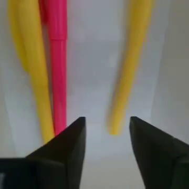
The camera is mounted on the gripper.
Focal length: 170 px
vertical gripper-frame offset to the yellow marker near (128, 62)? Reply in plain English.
That's 0.036 m up, gripper frame.
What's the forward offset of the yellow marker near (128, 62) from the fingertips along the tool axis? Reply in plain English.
Looks like 0.030 m.
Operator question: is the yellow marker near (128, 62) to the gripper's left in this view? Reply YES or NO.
NO
